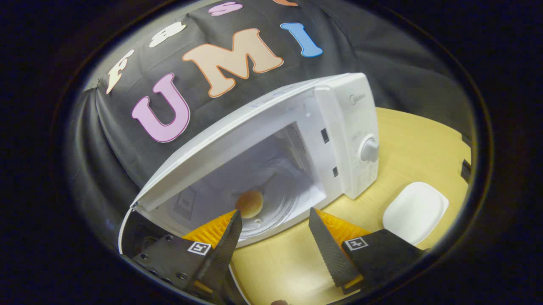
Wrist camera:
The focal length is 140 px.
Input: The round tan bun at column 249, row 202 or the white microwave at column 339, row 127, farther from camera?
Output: the round tan bun
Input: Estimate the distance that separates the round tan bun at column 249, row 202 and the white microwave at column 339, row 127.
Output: 24.5 centimetres
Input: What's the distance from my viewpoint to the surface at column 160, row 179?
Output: 13.0 centimetres
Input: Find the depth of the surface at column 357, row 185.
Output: 20.5 centimetres
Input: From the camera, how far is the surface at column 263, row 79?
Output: 48.2 centimetres
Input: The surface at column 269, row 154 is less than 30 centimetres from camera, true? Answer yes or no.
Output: no
